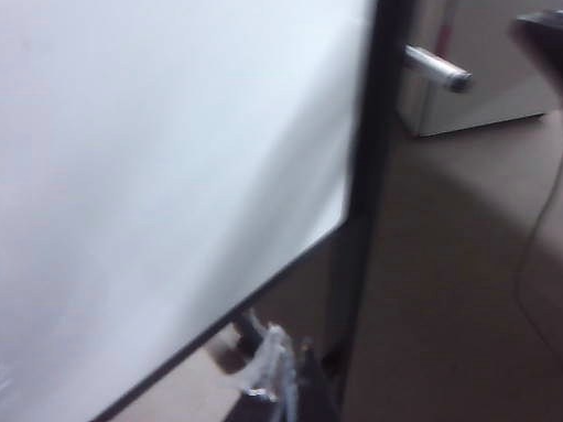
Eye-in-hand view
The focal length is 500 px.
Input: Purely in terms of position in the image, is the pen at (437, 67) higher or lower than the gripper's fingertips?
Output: higher
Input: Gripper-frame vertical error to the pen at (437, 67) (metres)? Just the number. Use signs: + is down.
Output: 0.041
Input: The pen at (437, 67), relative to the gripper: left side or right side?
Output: right
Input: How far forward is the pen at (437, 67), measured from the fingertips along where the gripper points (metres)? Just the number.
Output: 0.293
